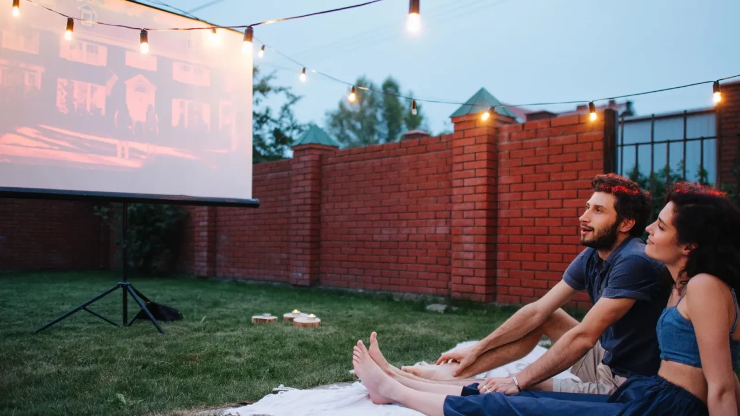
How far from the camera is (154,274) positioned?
36.8 ft

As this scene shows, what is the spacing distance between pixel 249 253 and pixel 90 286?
250 centimetres

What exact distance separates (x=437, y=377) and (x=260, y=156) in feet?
56.3

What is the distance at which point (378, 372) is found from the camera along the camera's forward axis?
2.44 m

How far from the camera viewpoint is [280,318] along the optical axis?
5652 millimetres

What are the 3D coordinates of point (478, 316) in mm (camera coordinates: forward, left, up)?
(5605, -1098, -1092)

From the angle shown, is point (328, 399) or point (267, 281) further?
point (267, 281)

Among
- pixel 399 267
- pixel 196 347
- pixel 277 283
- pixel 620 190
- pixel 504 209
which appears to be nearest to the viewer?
pixel 620 190

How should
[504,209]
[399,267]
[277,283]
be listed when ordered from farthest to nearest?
[277,283], [399,267], [504,209]

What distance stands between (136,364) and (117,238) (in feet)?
33.2

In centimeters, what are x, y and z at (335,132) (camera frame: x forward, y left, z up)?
(4025, 253, 546)

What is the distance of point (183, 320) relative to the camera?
5.37 m

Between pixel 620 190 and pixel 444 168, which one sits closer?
pixel 620 190

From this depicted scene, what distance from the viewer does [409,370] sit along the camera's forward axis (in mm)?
2719

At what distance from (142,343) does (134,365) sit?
0.69 m

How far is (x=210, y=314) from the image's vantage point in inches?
229

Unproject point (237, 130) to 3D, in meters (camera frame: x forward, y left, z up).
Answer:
(5.41, 1.29, 0.76)

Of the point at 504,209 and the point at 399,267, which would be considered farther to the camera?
the point at 399,267

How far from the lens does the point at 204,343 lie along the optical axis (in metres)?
4.21

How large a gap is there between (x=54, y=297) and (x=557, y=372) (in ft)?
22.8

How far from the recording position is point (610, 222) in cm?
233

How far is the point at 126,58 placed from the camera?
4.73 m

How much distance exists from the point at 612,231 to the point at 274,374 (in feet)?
6.93
